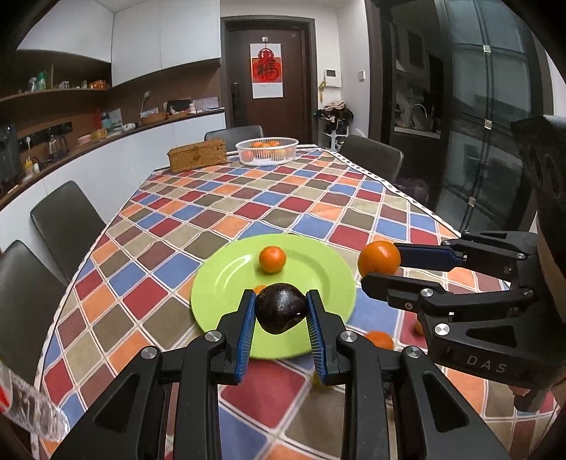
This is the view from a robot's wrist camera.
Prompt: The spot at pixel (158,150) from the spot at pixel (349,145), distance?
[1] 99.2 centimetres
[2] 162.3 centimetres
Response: [2]

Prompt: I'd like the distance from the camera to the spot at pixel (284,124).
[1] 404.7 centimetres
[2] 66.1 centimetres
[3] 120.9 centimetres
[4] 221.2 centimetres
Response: [4]

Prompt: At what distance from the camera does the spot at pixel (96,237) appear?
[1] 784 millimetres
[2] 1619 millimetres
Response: [1]

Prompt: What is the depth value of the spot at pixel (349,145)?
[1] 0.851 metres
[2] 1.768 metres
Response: [1]

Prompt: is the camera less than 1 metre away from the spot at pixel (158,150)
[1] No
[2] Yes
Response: [1]

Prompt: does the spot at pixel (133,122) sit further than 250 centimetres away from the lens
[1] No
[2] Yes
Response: [1]

